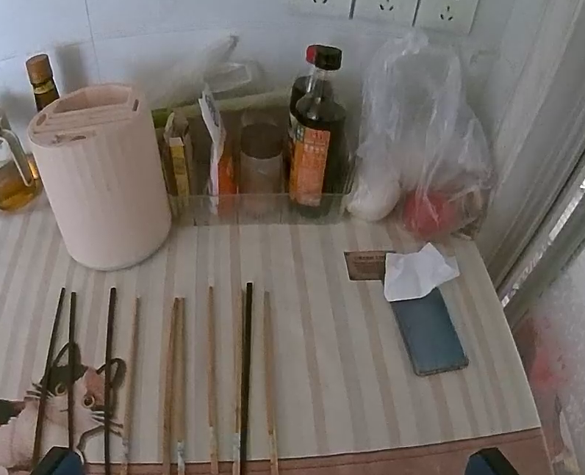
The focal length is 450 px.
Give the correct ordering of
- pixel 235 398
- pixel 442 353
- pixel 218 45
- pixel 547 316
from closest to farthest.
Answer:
pixel 235 398 < pixel 442 353 < pixel 218 45 < pixel 547 316

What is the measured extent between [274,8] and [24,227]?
48.0 cm

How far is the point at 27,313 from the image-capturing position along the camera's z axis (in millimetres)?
509

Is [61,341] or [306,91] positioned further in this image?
[306,91]

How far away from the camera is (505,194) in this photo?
0.640 metres

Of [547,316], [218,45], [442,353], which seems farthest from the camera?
[547,316]

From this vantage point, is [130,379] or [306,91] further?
[306,91]

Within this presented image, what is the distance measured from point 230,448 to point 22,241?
17.21 inches

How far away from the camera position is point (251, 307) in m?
0.540

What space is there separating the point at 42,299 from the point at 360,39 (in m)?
0.555

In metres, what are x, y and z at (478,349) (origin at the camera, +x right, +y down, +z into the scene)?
(0.239, 0.134, 0.530)

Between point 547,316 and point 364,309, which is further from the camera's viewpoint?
point 547,316

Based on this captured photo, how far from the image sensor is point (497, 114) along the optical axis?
0.629 m

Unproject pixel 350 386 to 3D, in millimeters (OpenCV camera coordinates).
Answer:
(65, 164, 482)

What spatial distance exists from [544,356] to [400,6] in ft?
1.905

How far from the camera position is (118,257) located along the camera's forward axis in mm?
547

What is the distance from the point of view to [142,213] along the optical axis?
53.1cm

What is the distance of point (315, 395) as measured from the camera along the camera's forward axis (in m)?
0.472

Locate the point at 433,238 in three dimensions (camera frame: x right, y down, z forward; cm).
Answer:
(20.2, -0.4, 63.0)

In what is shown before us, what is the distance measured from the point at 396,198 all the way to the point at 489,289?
0.184 m

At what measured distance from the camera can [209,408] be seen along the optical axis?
44.8 cm

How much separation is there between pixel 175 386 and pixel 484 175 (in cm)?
50.5

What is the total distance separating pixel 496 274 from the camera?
737 millimetres
